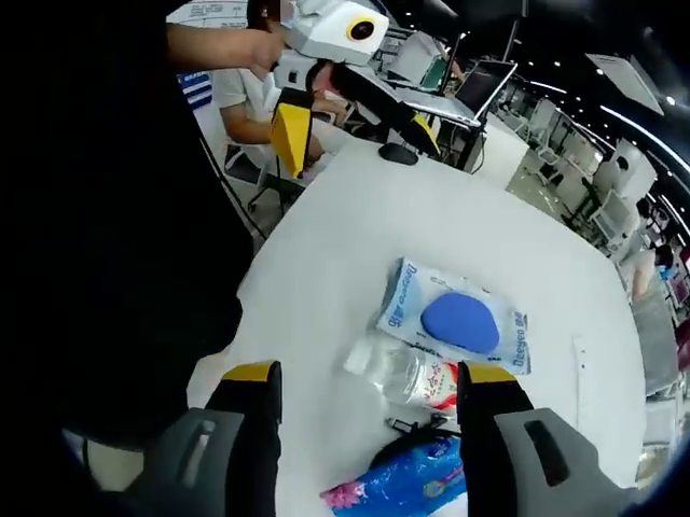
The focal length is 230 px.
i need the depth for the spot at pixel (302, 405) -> 19.2 cm, roughly.
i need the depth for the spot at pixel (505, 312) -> 28.3 cm, roughly.
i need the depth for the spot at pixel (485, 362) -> 24.0 cm, roughly.
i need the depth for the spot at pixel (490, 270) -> 35.5 cm, roughly.
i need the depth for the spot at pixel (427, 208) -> 42.6 cm, roughly.
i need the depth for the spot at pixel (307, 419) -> 18.4 cm, roughly.
